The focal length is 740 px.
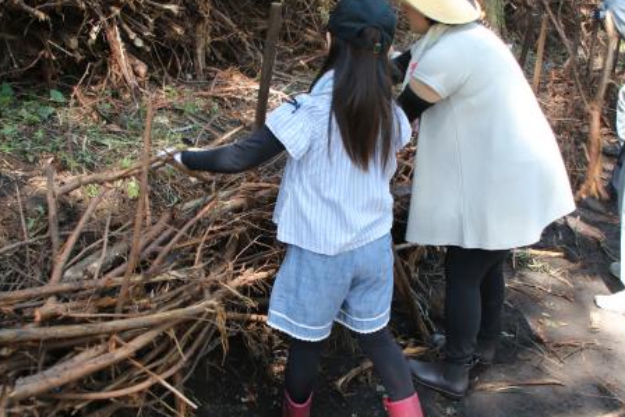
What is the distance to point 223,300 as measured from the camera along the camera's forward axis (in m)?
2.65

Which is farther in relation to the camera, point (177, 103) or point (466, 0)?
point (177, 103)

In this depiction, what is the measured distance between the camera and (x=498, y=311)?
132 inches

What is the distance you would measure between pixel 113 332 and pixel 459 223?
4.42ft

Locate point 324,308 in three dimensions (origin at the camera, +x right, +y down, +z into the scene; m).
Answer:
(0.04, 0.34, 2.47)

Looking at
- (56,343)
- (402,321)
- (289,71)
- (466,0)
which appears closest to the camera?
(56,343)

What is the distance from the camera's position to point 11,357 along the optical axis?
2.14 m

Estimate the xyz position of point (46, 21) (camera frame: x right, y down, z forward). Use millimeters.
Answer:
(-1303, -916, 3603)

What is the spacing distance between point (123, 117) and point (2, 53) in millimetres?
658

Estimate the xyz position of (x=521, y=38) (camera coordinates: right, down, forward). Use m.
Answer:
(1.84, -1.50, 6.61)

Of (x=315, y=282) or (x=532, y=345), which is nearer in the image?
(x=315, y=282)

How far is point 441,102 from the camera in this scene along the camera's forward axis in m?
2.70

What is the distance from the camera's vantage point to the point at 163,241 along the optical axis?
2620 mm

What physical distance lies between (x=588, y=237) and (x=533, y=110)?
2.21 m

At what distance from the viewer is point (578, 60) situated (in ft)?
20.6

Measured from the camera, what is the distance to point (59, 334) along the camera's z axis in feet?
6.92

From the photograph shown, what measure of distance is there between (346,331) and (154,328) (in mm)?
1167

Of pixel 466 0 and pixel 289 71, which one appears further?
pixel 289 71

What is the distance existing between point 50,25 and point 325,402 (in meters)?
2.20

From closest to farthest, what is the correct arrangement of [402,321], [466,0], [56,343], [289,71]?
[56,343], [466,0], [402,321], [289,71]

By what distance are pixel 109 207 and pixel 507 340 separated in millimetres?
2018

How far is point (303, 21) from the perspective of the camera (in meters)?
4.80

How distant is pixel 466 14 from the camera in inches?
100.0
